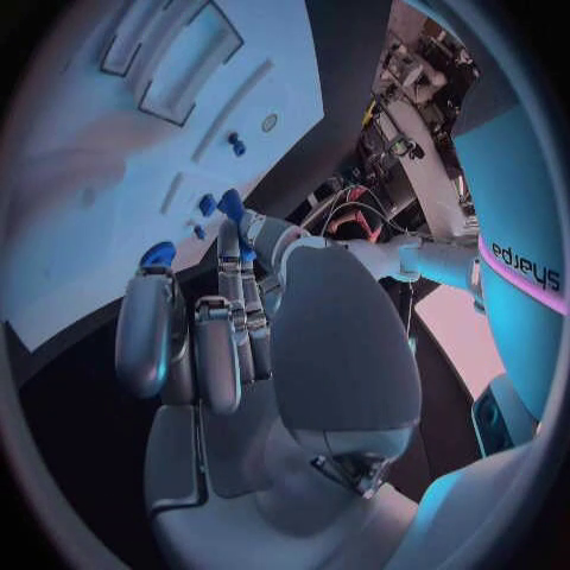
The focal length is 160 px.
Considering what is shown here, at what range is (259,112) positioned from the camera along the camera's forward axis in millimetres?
137

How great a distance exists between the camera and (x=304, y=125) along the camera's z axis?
21.2 centimetres

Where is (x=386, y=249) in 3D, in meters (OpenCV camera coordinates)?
(0.296, -0.075, 0.388)

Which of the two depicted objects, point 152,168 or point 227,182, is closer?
point 152,168

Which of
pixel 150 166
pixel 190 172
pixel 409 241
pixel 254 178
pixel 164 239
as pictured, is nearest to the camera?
pixel 150 166

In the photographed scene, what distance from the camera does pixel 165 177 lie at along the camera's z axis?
12.6cm

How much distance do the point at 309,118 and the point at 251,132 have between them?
0.377 ft

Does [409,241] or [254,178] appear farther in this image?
[409,241]

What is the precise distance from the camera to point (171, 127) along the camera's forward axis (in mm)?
90

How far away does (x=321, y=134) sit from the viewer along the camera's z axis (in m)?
0.270

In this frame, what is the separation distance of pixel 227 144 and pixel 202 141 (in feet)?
0.105

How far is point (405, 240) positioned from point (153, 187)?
575 millimetres

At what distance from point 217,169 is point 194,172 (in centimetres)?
3.3

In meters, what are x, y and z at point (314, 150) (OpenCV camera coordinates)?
(0.075, -0.245, 0.314)

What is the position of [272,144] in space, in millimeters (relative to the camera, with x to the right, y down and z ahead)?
(-13, -169, 207)

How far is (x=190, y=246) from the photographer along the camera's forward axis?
29.0 cm

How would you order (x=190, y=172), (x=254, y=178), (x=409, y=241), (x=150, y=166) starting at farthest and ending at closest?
(x=409, y=241) → (x=254, y=178) → (x=190, y=172) → (x=150, y=166)

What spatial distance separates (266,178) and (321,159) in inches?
7.92

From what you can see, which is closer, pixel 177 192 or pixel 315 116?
pixel 177 192

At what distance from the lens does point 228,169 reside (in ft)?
0.618

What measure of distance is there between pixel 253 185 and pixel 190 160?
0.530 ft

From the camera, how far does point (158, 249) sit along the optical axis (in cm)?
19.6

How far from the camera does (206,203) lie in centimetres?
19.6
